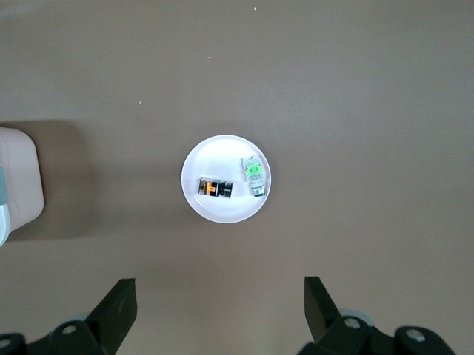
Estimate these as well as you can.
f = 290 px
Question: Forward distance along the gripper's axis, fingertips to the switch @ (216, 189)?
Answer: 413 mm

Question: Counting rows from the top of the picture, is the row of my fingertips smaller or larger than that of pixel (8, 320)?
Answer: Smaller

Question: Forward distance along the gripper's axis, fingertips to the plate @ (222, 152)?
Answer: 439 mm

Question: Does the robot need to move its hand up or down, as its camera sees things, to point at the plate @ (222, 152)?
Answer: Up

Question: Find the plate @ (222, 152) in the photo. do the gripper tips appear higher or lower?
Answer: Lower

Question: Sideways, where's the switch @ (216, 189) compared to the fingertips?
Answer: Left by 30 mm

